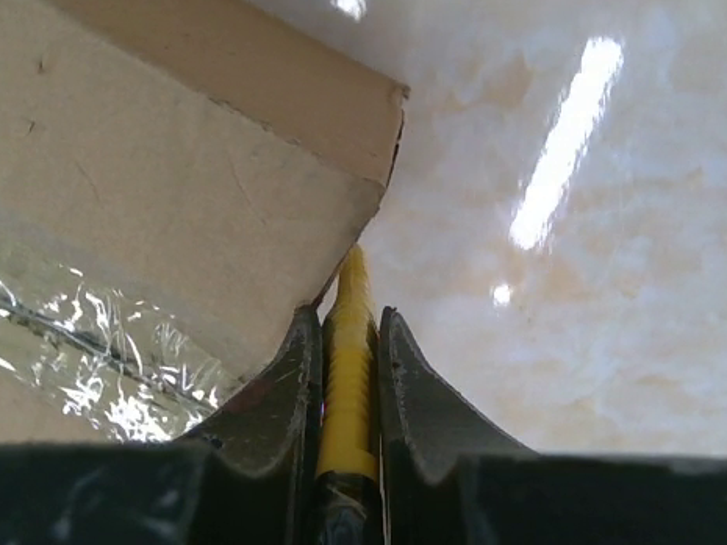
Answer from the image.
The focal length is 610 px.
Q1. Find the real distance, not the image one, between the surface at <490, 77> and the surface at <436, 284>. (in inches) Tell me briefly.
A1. Straight line: 3.5 in.

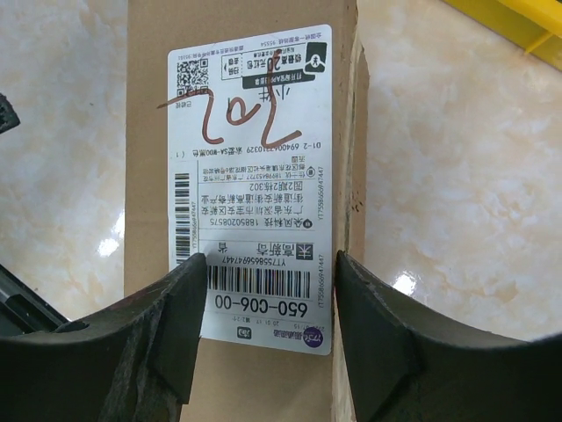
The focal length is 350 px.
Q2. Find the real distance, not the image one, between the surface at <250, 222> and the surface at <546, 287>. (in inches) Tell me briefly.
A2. Straight line: 11.5 in.

